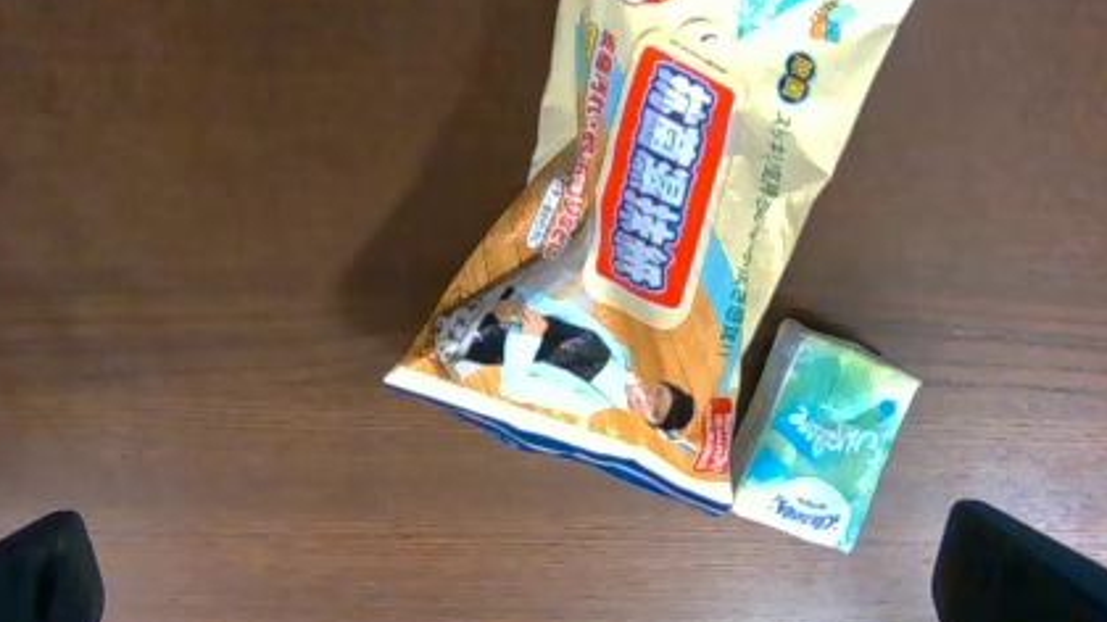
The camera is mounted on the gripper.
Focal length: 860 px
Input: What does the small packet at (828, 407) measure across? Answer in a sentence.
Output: The breadth of the small packet at (828, 407) is about 5.5 centimeters.
